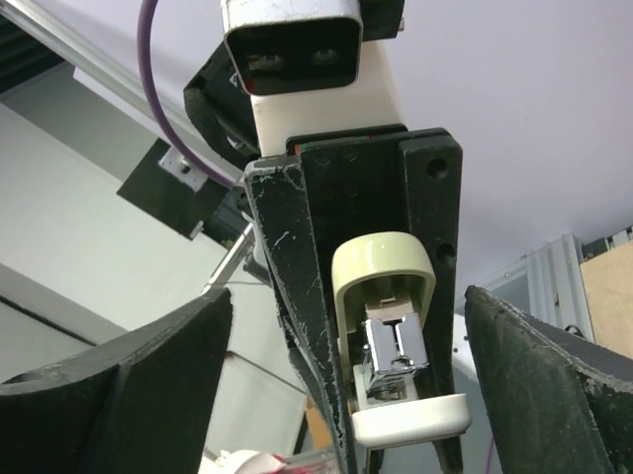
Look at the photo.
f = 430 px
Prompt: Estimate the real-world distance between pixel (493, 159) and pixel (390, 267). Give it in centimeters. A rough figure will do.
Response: 59 cm

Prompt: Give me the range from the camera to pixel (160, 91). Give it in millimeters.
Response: 708 mm

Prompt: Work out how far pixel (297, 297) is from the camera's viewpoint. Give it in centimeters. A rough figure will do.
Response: 16 cm

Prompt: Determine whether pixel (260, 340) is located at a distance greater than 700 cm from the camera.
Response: no

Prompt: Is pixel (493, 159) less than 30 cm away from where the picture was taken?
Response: no

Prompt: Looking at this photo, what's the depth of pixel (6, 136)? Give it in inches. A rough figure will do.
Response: 108 in

